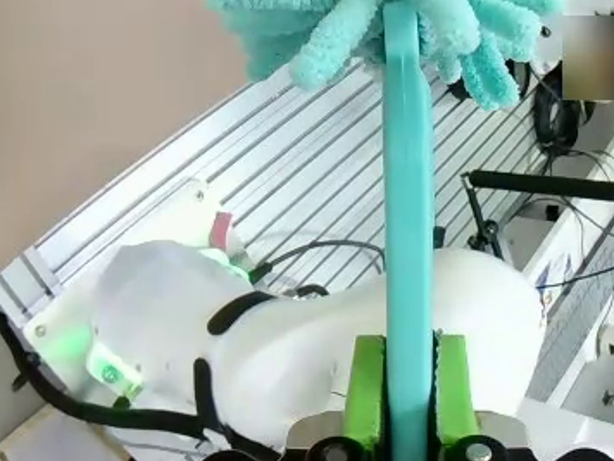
estimated depth of the surface at (76,76) - 408 mm
nearer item, the surface at (409,151) vs the surface at (78,439) - the surface at (409,151)
range to the surface at (30,289) - 543 mm
estimated depth of the surface at (554,164) - 1110 mm
the surface at (76,76) → the surface at (78,439) length - 1020 mm
the surface at (0,12) z distance from camera - 363 mm
camera-to-surface at (88,194) distance - 429 mm
the surface at (554,164) to the surface at (88,194) straight line - 927 mm
